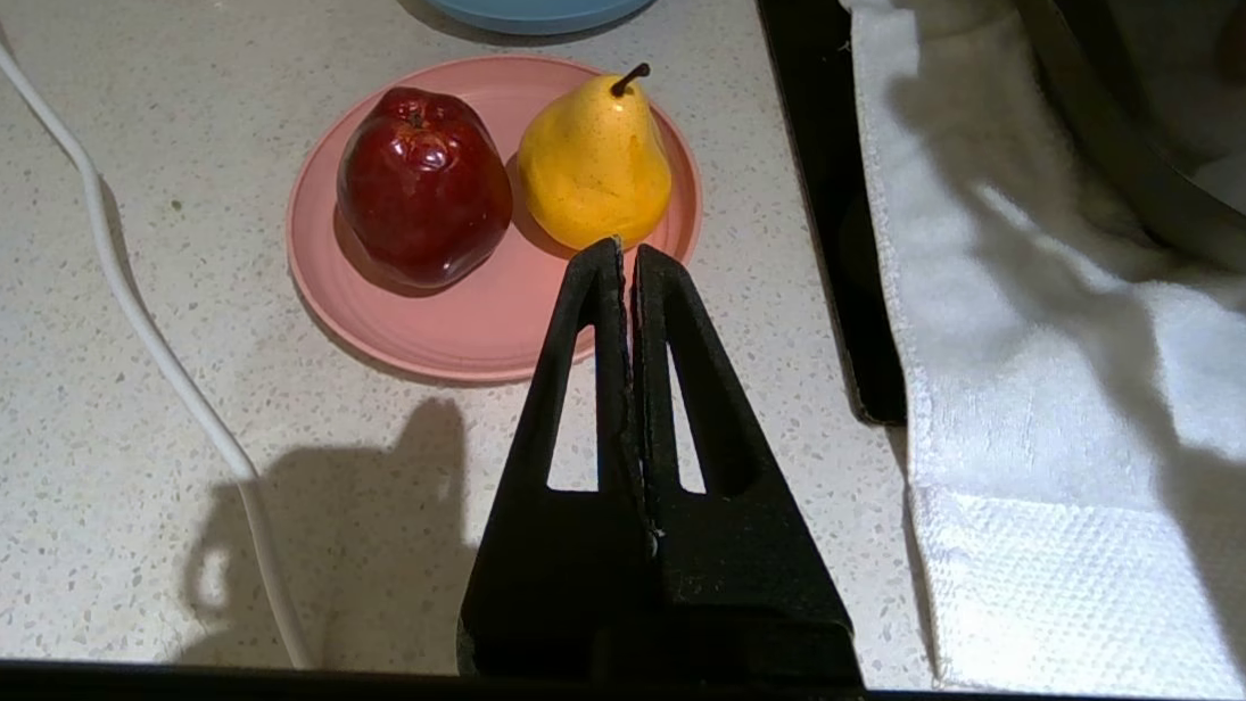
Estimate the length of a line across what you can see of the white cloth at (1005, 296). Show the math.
Actual size ≈ 14.4 cm
Endpoints: (890, 316), (1201, 264)
Apparent size = √((1201 - 890)² + (316 - 264)²) = 315 px
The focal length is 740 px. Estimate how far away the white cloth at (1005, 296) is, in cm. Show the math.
Distance = focal length · actual size / apparent size = 740 · 14.4 / 315 = 33.8 cm
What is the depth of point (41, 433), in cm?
30.4
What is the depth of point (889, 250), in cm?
34.7
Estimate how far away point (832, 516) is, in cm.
28.7
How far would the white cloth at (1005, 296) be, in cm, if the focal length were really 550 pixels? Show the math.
Distance = focal length · actual size / apparent size = 550 · 14.4 / 315 = 25.1 cm
